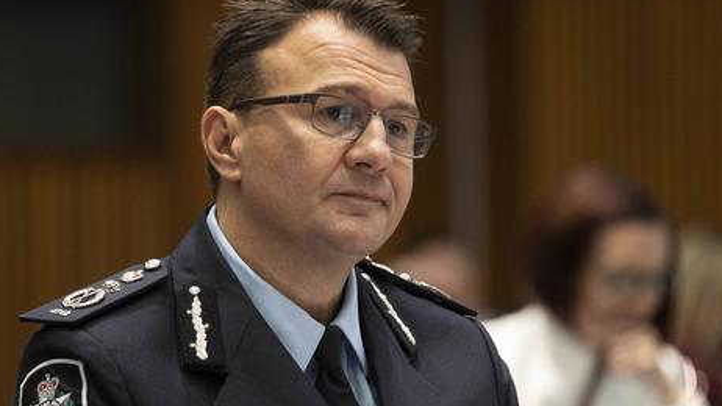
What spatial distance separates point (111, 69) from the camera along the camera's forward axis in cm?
1630

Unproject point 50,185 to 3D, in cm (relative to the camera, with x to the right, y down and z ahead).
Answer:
(-159, -9, 1640)

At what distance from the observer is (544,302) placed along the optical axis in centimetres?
883

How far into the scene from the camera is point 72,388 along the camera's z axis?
444 centimetres

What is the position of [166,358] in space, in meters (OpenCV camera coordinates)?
(-0.28, 0.22, 4.60)

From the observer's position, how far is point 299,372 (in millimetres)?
4725

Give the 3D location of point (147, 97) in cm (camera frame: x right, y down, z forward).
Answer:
(-110, -55, 1654)

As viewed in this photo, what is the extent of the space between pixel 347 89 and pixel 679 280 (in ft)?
27.8

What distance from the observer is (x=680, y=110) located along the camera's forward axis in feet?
57.6

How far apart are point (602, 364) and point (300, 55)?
3864 millimetres

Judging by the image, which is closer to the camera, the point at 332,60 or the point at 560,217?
the point at 332,60

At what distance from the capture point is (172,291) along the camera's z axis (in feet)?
15.8

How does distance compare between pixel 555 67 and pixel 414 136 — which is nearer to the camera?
pixel 414 136

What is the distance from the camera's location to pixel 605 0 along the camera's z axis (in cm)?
1744

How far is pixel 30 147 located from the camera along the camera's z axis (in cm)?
1630

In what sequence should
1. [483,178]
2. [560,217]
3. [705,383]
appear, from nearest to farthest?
[560,217]
[705,383]
[483,178]

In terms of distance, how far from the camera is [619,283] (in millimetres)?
8586

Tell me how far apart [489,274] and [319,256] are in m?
12.7

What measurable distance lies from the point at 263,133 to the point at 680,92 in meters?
12.9

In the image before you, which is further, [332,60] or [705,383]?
[705,383]

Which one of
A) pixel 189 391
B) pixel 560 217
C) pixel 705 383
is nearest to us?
pixel 189 391

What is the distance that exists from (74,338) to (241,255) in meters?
0.48

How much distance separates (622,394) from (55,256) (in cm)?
821
